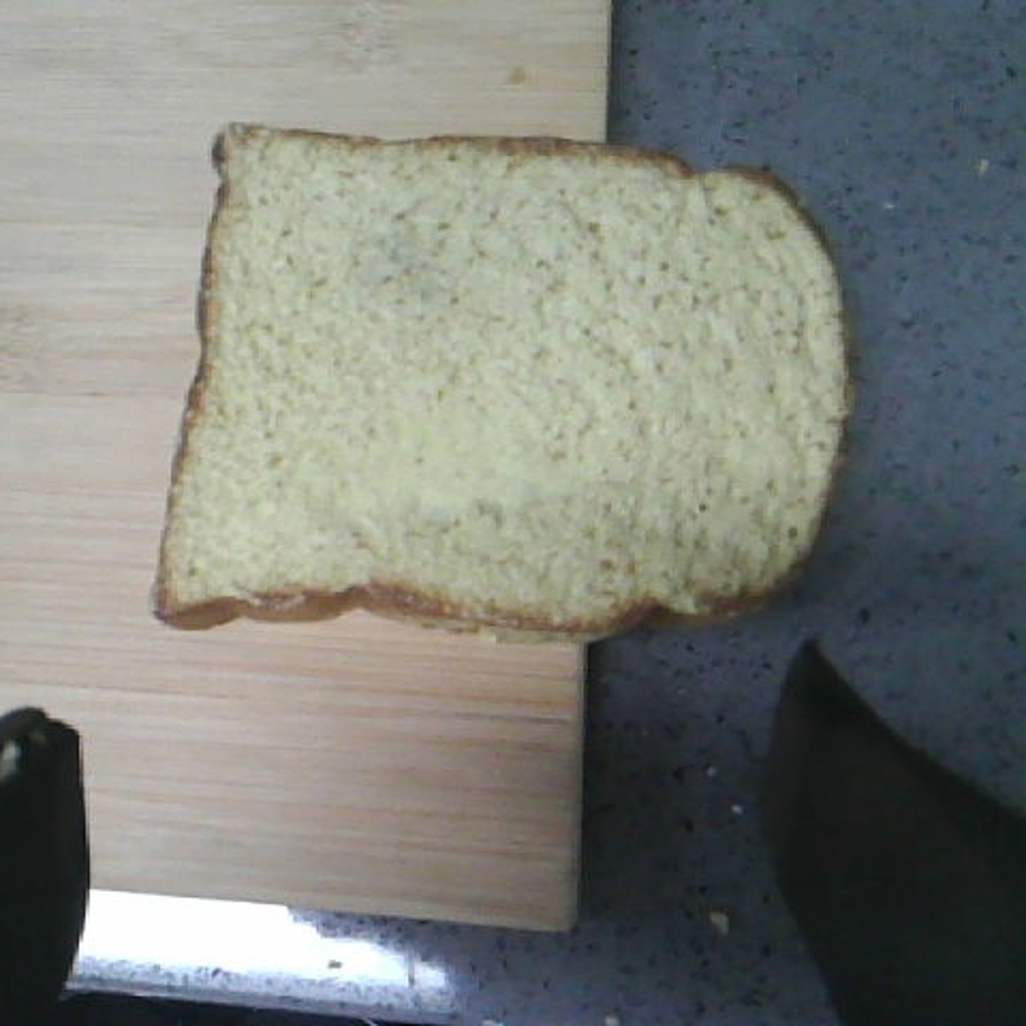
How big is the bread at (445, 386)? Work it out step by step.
True size ≈ 13.8 cm
Endpoints: (197, 375), (846, 406)
Apparent size = √((846 − 197)² + (406 − 375)²) = 650 px
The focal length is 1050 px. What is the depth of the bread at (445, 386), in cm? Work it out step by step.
Depth = focal length × true size ÷ apparent size = 1050 × 13.8 ÷ 650 = 22.3 cm
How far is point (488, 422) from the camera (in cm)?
22.3
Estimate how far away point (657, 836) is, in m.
0.228
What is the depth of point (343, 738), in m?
0.227
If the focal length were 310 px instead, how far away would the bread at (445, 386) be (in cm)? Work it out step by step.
Depth = focal length × true size ÷ apparent size = 310 × 13.8 ÷ 650 = 6.6 cm
